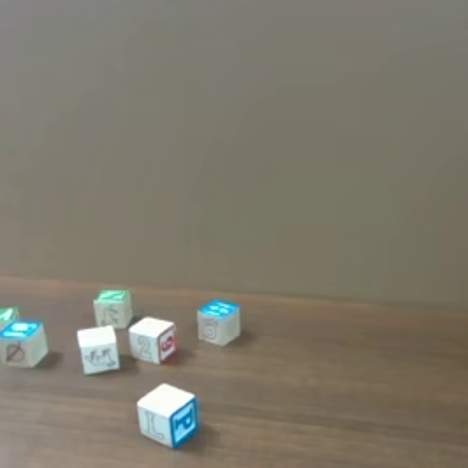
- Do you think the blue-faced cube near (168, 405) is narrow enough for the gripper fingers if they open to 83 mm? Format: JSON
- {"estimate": true}
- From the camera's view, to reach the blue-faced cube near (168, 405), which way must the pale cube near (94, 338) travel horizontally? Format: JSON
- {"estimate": "right"}
